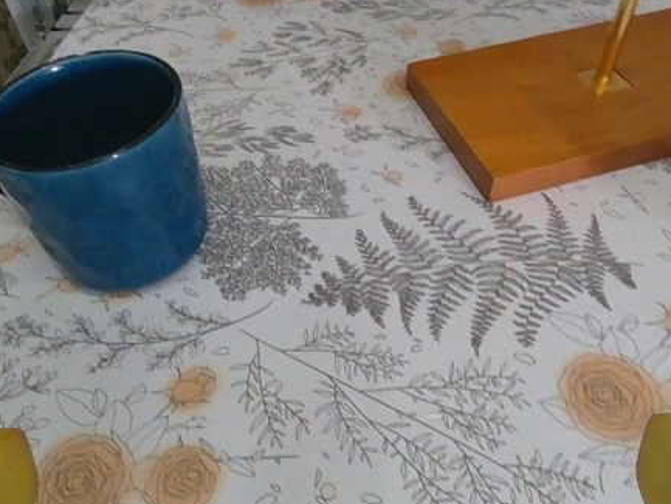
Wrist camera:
- Which one is closer up, the blue mug seen at <93, 168> or point <22, 466>? It may not be in the frame, in which case answer skip.
- point <22, 466>
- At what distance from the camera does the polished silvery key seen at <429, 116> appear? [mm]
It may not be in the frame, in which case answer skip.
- skip
- How far apart are point <312, 320> and point <584, 306> in real space, point to point? [mm]
- 126 mm
